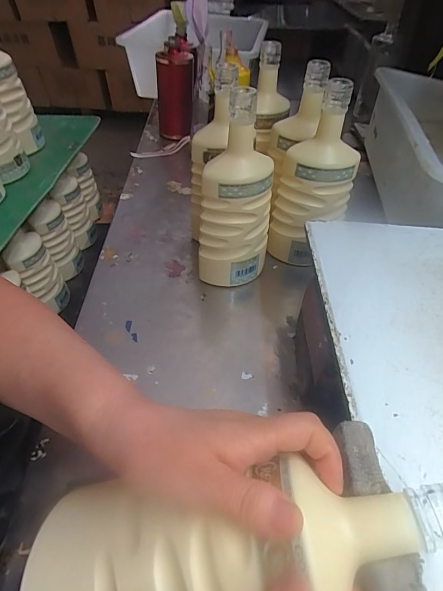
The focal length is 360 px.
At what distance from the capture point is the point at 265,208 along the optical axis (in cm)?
47.3

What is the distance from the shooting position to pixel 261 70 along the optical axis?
51.6 centimetres

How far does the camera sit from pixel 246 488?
190 millimetres

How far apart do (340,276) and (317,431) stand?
21.4cm

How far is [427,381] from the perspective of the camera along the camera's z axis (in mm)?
307

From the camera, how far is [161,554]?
19.4 cm

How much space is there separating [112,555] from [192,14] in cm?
70.3

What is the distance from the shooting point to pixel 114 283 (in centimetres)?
52.7

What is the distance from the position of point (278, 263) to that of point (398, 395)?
0.325m

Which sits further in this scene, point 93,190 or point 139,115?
point 139,115

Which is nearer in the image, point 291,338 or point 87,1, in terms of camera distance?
point 291,338

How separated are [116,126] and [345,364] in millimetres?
1791

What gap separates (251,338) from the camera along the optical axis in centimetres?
48.2

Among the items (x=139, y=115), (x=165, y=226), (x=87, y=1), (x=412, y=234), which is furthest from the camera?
(x=139, y=115)

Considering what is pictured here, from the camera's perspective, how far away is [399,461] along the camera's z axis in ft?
0.844

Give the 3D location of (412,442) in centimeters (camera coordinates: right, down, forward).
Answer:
(14.1, 10.9, 26.7)

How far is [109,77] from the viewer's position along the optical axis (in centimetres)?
167.8

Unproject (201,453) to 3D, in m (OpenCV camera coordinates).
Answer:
(-0.011, 0.087, 0.199)

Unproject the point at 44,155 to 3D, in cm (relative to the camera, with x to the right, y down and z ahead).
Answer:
(-35.3, -27.9, 72.4)

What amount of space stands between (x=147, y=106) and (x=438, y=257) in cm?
164.9

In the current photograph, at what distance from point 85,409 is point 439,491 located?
0.213 m

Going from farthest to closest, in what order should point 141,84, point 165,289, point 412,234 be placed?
point 141,84
point 165,289
point 412,234

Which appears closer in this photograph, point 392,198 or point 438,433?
point 438,433
